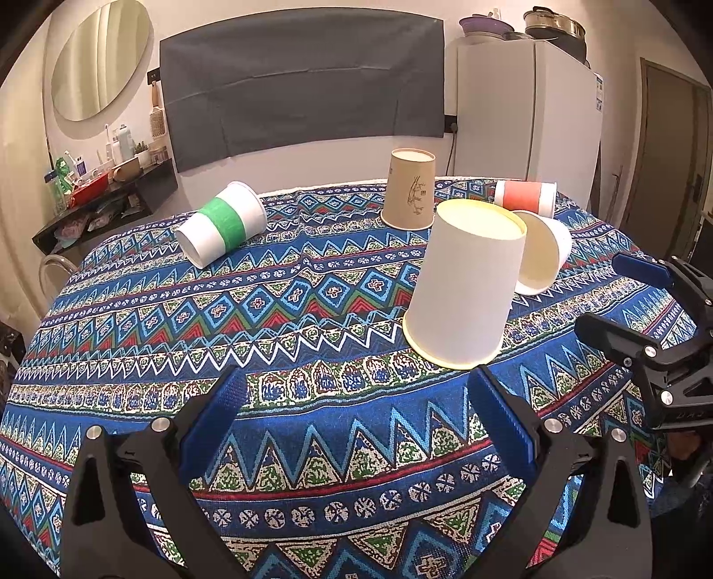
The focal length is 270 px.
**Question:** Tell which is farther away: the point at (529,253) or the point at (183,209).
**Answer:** the point at (183,209)

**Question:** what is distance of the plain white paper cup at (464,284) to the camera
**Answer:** 137 mm

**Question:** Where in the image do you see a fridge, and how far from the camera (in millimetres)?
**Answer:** (525,111), 656 mm

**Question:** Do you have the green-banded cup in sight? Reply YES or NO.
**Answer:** YES

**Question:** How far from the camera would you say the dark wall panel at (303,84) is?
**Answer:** 806 mm

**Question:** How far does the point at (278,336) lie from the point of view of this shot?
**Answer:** 194 mm

